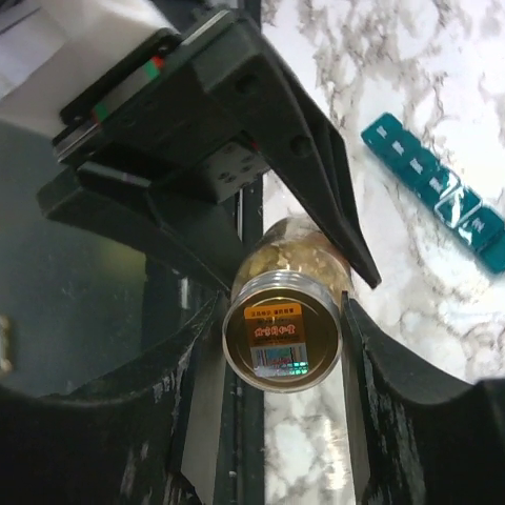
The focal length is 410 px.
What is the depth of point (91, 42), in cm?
12.0
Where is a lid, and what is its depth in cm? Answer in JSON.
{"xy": [282, 339], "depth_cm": 13.5}
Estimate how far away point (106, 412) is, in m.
0.047
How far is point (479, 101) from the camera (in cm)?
43.4
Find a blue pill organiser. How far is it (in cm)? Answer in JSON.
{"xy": [497, 244], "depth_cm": 37.8}
